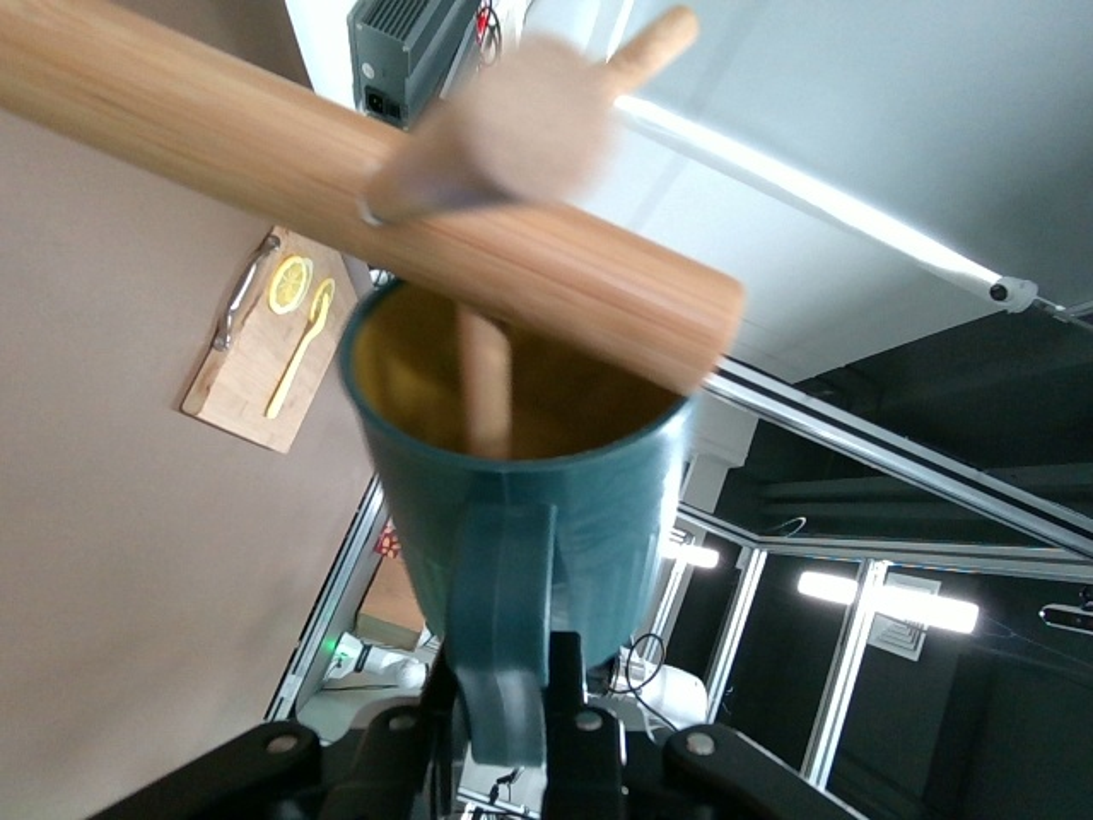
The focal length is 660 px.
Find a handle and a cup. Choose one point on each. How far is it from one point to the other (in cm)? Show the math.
Handle: at (499, 598), depth ~ 10.8 cm
Cup: at (533, 545), depth ~ 11.2 cm
Difference in the image plane ~ 0.9 cm
Depth difference = 11.2 - 10.8 = 0.4 cm
Total distance = sqrt(difference in the image plane**2 + depth difference**2) = sqrt(0.9**2 + 0.4**2) = 1.0 cm
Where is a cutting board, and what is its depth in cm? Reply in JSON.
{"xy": [236, 380], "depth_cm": 63.6}
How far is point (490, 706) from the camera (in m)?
0.119
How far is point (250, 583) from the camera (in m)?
1.063
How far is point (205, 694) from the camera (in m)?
1.064
